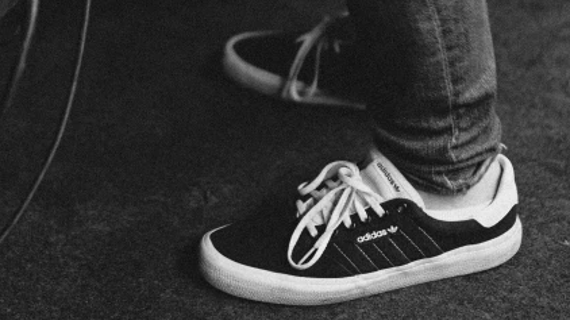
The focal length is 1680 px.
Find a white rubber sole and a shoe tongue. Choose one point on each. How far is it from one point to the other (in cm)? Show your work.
White rubber sole: at (354, 284), depth ≈ 146.3 cm
Shoe tongue: at (388, 178), depth ≈ 147.6 cm
Offset across the image ≈ 9.5 cm
Depth offset = 147.6 - 146.3 = 1.3 cm
Distance = √(offset across the image² + depth offset²) = √(9.5² + 1.3²) = 9.6 cm
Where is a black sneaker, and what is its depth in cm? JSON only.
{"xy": [357, 239], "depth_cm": 147.5}
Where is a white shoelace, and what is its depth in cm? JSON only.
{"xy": [331, 207], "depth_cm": 149.0}
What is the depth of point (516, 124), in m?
1.668
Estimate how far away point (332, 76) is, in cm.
171.2
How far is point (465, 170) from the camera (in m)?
1.461
